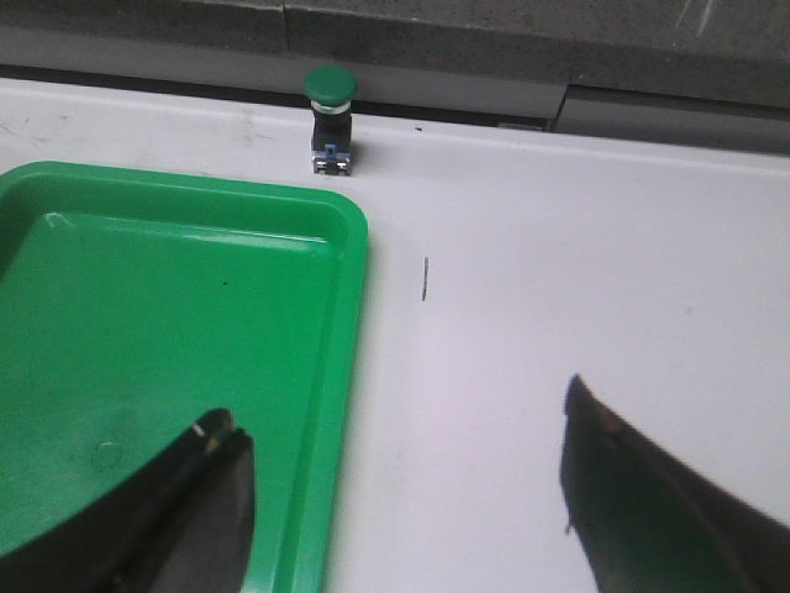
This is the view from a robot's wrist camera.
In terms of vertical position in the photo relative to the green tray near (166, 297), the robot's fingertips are further down.
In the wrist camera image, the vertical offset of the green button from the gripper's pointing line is 0.05 m up.
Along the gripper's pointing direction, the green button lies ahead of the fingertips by 0.36 m.
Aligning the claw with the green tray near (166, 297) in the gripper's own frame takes 0.16 m left and 0.08 m down.
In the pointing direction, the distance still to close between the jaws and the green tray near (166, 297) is 0.28 m.
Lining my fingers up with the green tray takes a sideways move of 0.16 m left.
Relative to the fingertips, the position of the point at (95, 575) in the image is lower.
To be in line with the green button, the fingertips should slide 0.05 m left.
